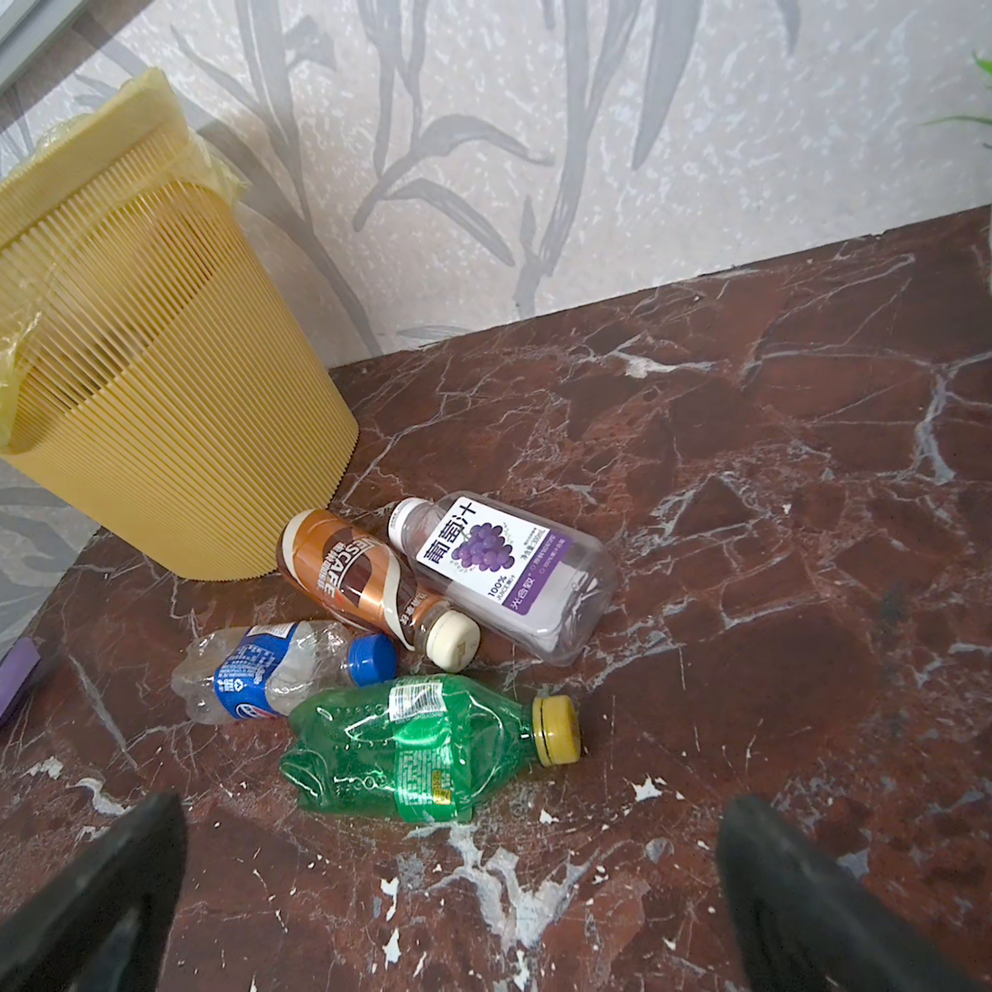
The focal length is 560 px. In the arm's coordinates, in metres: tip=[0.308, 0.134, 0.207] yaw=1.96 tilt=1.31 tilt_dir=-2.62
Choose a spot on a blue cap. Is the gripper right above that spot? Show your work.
Blue cap: pixel (373, 655)
Where the gripper would land: (665, 990)
Gap right in the image ≈ -0.125 m
Gap up in the image ≈ 0.156 m
Image right, in the arm's axes = (cos(yaw), sin(yaw)) = (cos(1.96), sin(1.96)) = (-0.379, 0.925)
Image up, in the arm's axes = (-sin(yaw), cos(yaw)) = (-0.925, -0.379)
Move = gap right × image right + gap up × image up = -0.125 × (-0.379, 0.925) + 0.156 × (-0.925, -0.379) = (-0.097, -0.175) m
Goal = tip + move = (0.308, 0.134) + (-0.097, -0.175) = (0.211, -0.041) m
Distance to move = √((-0.097)² + (-0.175)²) = 0.200 m
Lined up (within 0.02 m)? 0.200 ≥ 0.02, so no
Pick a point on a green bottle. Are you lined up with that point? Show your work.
Green bottle: pixel (406, 749)
Where the gripper would land: (665, 990)
Gap right in the image ≈ -0.099 m
Gap up in the image ≈ 0.096 m
Image right, in the arm's axes = (cos(yaw), sin(yaw)) = (cos(1.96), sin(1.96)) = (-0.379, 0.925)
Image up, in the arm's axes = (-sin(yaw), cos(yaw)) = (-0.925, -0.379)
Move = gap right × image right + gap up × image up = -0.099 × (-0.379, 0.925) + 0.096 × (-0.925, -0.379) = (-0.051, -0.128) m
Goal = tip + move = (0.308, 0.134) + (-0.051, -0.128) = (0.257, 0.006) m
Distance to move = √((-0.051)² + (-0.128)²) = 0.138 m
Lined up (within 0.02 m)? 0.138 ≥ 0.02, so no
